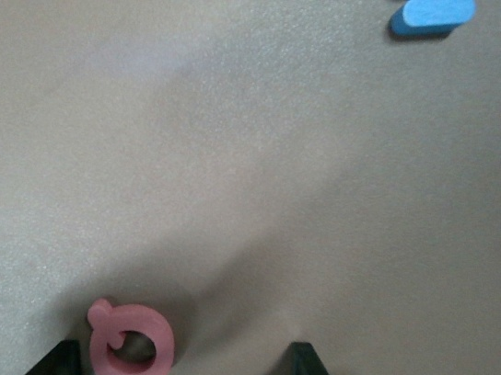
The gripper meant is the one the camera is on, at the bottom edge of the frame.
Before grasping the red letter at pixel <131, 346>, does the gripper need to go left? Yes.
